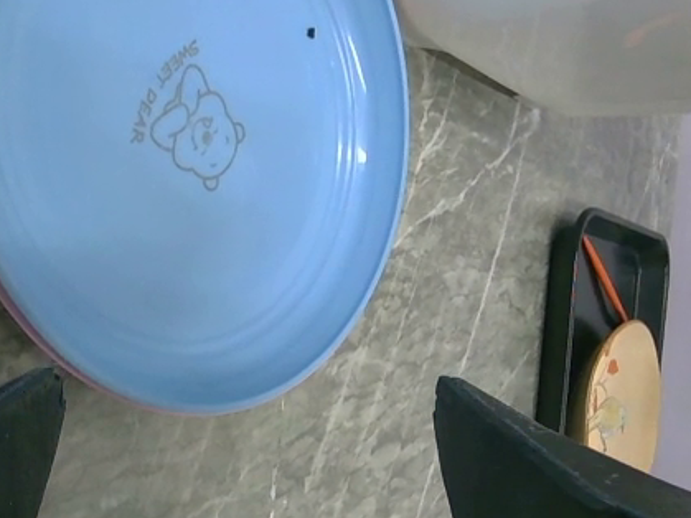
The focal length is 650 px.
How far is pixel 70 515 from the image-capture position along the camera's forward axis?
0.207 metres

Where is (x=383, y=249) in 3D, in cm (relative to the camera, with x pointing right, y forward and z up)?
(1.6, 29.0, 0.4)

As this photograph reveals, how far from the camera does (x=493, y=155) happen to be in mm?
432

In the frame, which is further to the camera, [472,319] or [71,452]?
[472,319]

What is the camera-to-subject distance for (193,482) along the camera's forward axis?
9.78 inches

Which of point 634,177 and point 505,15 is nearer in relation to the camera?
point 505,15

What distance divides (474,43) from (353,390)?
175mm

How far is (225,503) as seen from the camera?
10.28 inches

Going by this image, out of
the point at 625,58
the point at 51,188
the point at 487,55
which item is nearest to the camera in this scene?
the point at 51,188

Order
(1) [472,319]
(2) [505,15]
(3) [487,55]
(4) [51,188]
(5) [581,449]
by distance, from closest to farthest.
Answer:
(5) [581,449]
(4) [51,188]
(2) [505,15]
(3) [487,55]
(1) [472,319]

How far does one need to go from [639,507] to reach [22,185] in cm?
16.8

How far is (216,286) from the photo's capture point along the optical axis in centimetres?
23.9

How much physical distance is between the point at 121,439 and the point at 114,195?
88 mm

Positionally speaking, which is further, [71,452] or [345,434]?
[345,434]

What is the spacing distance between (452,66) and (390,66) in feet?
0.378

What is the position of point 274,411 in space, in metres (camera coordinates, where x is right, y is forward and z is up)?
(-0.032, 0.283, -0.068)

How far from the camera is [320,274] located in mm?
277

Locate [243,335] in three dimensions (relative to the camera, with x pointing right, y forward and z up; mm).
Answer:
(-40, 246, -30)

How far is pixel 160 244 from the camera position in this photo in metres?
0.219

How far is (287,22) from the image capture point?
26.3 cm

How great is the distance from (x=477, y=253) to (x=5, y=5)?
12.27 inches

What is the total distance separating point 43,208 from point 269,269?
3.90 inches

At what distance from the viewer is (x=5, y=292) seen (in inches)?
6.40
